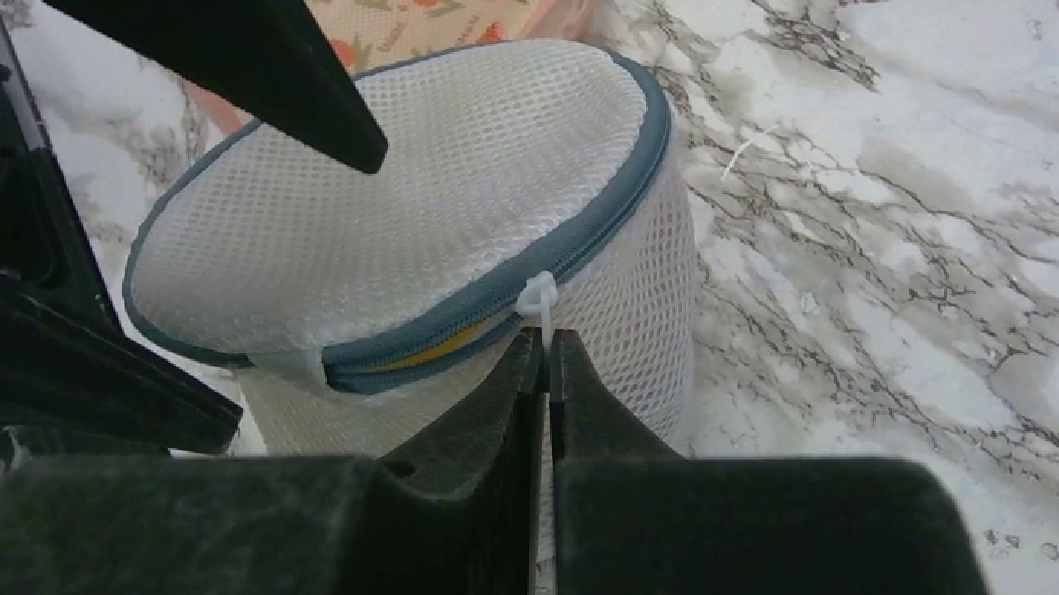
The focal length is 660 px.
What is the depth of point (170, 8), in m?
0.124
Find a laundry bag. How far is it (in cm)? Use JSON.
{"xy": [327, 277], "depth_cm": 15.5}
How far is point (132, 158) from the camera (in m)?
0.396
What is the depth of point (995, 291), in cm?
27.2
